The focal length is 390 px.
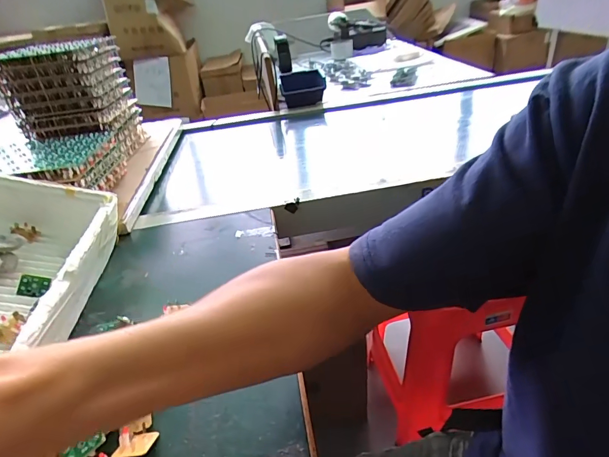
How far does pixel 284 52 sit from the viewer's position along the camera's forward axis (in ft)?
4.191

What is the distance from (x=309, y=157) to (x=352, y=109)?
0.739 feet

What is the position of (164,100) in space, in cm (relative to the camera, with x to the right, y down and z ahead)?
(-77.2, -70.2, 212.7)

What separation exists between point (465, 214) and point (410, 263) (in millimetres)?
51

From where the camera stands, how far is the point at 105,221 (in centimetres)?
45.2

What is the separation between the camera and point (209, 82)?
2.298m

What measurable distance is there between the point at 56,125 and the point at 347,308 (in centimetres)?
64.6

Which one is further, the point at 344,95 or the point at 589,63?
the point at 344,95

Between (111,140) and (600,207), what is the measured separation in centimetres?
63.2

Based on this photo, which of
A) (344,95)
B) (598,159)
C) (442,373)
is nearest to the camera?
(598,159)

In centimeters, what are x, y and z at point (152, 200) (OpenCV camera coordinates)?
(-25.9, -4.8, 66.0)

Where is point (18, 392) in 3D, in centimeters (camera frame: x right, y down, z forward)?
(-10.2, 5.8, 13.8)

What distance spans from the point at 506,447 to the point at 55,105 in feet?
2.631

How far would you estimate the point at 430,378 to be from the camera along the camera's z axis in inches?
36.04

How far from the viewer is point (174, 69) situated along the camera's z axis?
1.996 m

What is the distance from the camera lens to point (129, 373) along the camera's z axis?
0.178 metres

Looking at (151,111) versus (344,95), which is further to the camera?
(151,111)

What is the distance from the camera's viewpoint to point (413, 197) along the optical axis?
60.7cm

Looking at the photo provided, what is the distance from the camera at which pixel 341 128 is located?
3.555 feet

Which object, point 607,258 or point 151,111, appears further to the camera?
point 151,111

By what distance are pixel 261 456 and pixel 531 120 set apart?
0.950 feet

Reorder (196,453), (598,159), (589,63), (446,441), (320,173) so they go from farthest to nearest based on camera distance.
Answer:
1. (320,173)
2. (446,441)
3. (196,453)
4. (589,63)
5. (598,159)

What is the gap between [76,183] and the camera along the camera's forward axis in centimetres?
51.5
